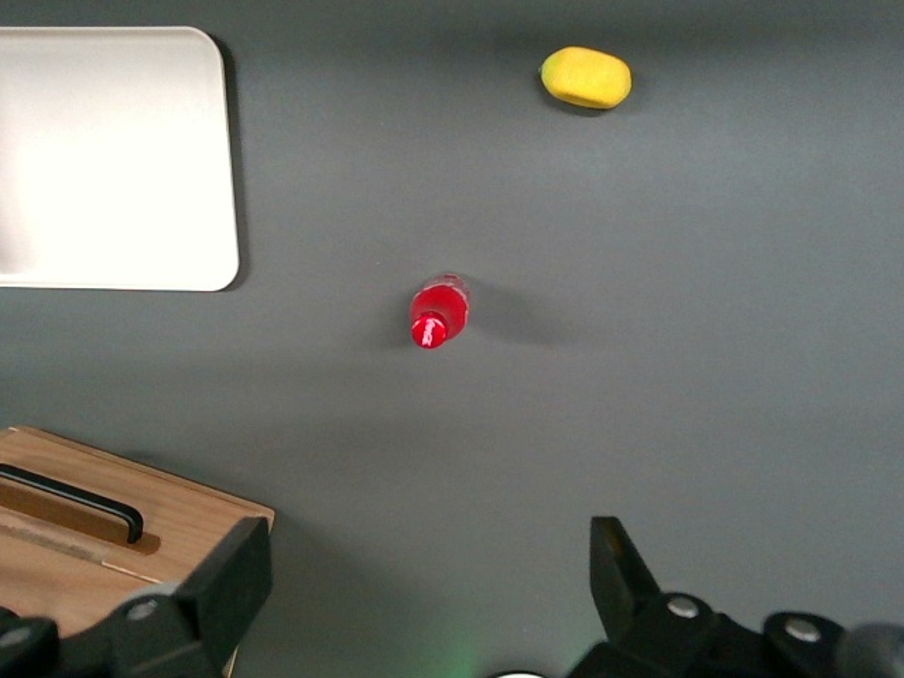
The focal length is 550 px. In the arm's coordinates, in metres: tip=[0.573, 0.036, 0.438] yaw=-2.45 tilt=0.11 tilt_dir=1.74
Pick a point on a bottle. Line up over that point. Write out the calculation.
Bottle: at (438, 314)
Where the gripper would land: (474, 296)
Offset right in the image: about -0.022 m
Offset up in the image: about 0.011 m (measured parallel to the ground, though from here the point appears below the landing spot)
Image right, in the arm's axes = (cos(yaw), sin(yaw)) = (cos(-2.45), sin(-2.45)) = (-0.770, -0.638)
Image up, in the arm's axes = (-sin(yaw), cos(yaw)) = (0.638, -0.770)
Move = offset right * image right + offset up * image up = -0.022 * (-0.770, -0.638) + 0.011 * (0.638, -0.770) = (0.024, 0.006) m
Target = tip + move = (0.573, 0.036) + (0.024, 0.006) = (0.597, 0.042) m
Distance to move = sqrt(0.024^2 + 0.006^2) = 0.025 m
Lined up to begin with (within 0.02 m)? 0.025 >= 0.02, so no
